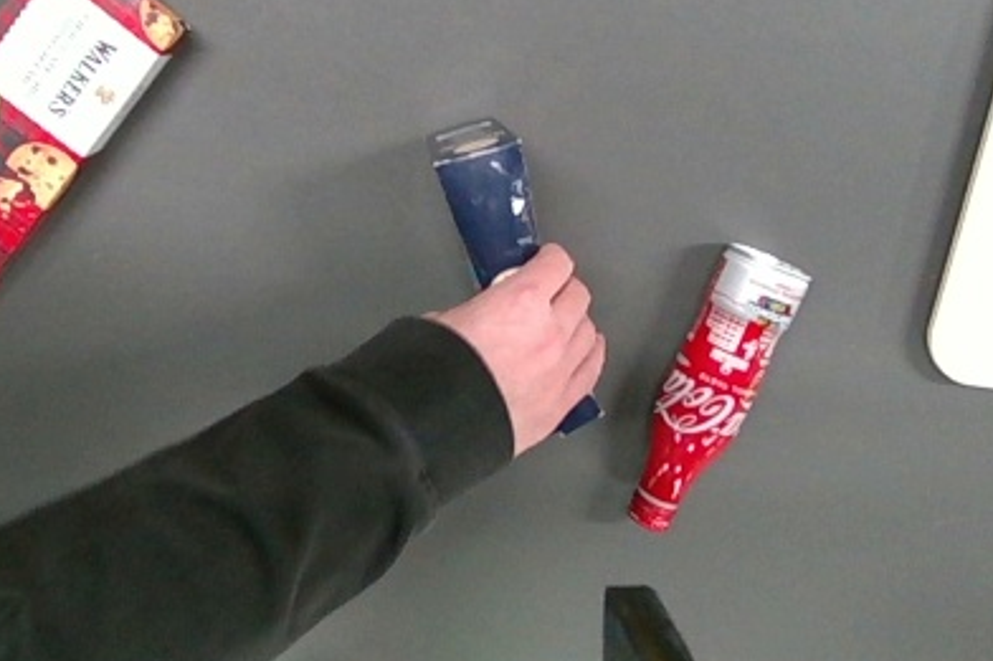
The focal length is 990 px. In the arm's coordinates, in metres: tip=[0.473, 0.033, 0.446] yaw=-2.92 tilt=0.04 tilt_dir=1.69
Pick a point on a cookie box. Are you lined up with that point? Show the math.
Cookie box: pixel (487, 198)
Spot straight below the gripper: (360, 214)
Offset right in the image ≈ 0.070 m
Offset up in the image ≈ 0.016 m
Image right, in the arm's axes = (cos(yaw), sin(yaw)) = (cos(-2.92), sin(-2.92)) = (-0.976, -0.220)
Image up, in the arm's axes = (-sin(yaw), cos(yaw)) = (0.220, -0.976)
Move = offset right * image right + offset up * image up = 0.070 * (-0.976, -0.220) + 0.016 * (0.220, -0.976) = (-0.065, -0.031) m
New position = tip + move = (0.473, 0.033) + (-0.065, -0.031) = (0.408, 0.002) m
Length of the move = sqrt((-0.065)^2 + (-0.031)^2) = 0.072 m
Lined up (within 0.02 m)? 0.072 >= 0.02, so no
